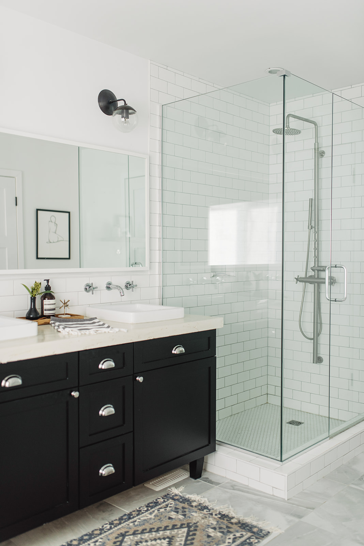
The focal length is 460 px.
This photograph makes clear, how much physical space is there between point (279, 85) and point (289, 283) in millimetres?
1139

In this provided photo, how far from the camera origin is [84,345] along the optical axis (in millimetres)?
2168

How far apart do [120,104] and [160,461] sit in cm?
231

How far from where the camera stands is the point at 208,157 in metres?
3.12

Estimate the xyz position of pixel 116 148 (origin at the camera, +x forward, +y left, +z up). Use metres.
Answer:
(3.11, 0.44, 0.84)

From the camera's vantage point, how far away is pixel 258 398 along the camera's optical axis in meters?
2.89

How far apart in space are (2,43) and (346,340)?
2.92m

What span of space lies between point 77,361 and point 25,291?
2.33 ft

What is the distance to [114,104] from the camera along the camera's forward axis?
10.0 feet

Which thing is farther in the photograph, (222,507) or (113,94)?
(113,94)

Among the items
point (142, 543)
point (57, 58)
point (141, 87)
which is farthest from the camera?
point (141, 87)

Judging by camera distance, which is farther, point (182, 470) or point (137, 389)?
point (182, 470)

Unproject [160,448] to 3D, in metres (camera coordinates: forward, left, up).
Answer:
(2.55, 0.12, -0.98)

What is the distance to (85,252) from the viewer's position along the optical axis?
292 cm

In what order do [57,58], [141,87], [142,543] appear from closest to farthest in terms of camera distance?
[142,543]
[57,58]
[141,87]

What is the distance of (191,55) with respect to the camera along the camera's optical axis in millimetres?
3238

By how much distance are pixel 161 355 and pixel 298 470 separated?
1.06 m

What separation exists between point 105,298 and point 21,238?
724mm

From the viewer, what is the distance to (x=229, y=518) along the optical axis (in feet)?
7.82

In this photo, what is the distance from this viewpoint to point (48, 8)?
257 cm

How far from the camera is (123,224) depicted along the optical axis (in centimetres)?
314

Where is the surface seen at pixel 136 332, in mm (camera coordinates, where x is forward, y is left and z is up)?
(2395, 237, -310)

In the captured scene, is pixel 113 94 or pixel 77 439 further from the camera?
pixel 113 94
